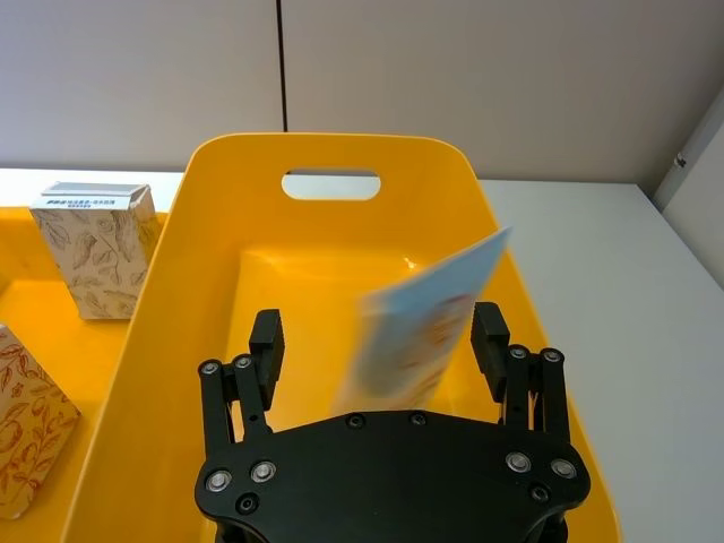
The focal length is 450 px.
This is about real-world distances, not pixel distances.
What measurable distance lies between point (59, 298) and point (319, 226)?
21.9cm

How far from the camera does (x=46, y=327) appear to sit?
335 mm

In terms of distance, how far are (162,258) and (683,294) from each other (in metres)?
0.454

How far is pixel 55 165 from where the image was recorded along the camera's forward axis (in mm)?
488

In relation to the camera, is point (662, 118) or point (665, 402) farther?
point (662, 118)

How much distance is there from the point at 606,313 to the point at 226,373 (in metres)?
0.359

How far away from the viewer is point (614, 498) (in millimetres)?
281

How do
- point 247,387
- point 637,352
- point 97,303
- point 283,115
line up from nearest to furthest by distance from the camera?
1. point 247,387
2. point 97,303
3. point 637,352
4. point 283,115

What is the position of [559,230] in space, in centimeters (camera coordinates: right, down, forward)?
(21.1, -4.5, 47.6)

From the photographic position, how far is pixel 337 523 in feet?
0.316

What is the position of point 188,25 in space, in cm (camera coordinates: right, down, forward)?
(-15.7, -22.1, 39.6)

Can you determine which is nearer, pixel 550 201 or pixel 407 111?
pixel 407 111

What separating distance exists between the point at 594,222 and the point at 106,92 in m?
0.527

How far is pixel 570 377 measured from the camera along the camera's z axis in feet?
1.130

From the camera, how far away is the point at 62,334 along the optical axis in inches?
13.07

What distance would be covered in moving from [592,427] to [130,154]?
1.679 ft

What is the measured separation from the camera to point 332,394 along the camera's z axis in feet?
1.041

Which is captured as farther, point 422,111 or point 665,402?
point 422,111

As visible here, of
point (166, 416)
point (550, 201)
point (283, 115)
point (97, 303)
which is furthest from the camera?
point (550, 201)

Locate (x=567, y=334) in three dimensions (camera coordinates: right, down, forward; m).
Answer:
(0.173, 0.053, 0.375)

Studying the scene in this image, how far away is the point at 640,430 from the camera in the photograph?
0.317m

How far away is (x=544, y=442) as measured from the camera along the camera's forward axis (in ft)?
0.369

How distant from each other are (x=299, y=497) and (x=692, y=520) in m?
0.299
